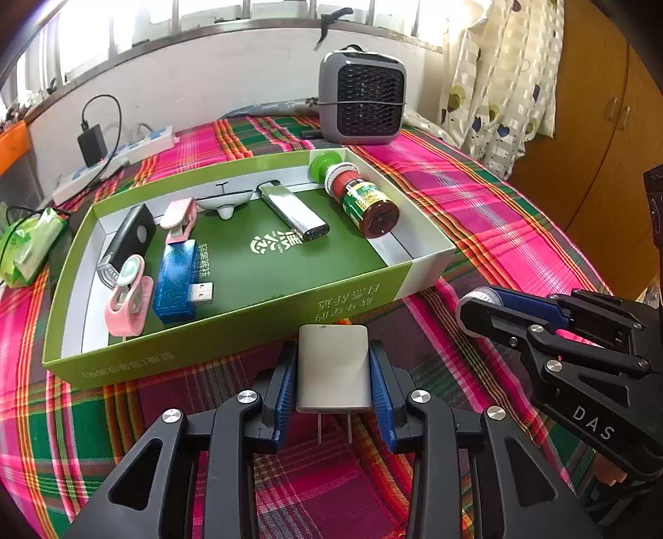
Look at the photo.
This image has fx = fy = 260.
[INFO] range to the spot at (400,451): 2.5 inches
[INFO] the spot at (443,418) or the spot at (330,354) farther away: The spot at (330,354)
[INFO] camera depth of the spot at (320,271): 6.1 inches
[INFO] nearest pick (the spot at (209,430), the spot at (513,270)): The spot at (209,430)
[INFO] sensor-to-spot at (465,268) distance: 6.7 inches
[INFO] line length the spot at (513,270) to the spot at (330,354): 6.9 inches
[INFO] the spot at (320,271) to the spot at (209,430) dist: 4.4 inches
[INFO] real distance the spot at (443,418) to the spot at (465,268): 5.3 inches
